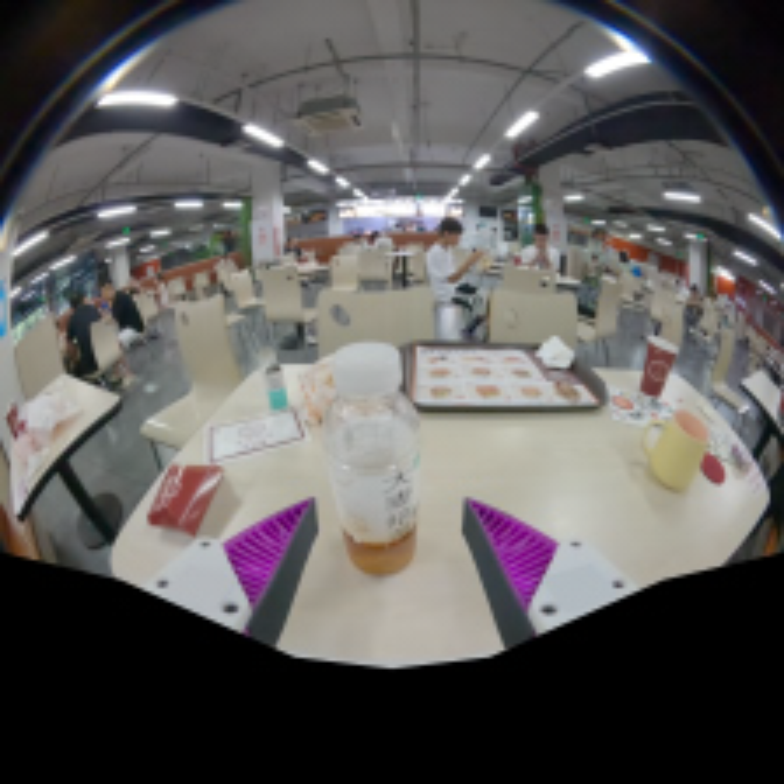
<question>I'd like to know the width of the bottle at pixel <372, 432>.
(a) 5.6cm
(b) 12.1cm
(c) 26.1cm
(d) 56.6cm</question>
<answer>a</answer>
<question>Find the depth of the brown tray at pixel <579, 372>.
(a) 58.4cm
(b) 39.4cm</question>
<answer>a</answer>
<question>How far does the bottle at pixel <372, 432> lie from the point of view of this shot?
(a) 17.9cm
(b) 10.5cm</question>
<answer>a</answer>
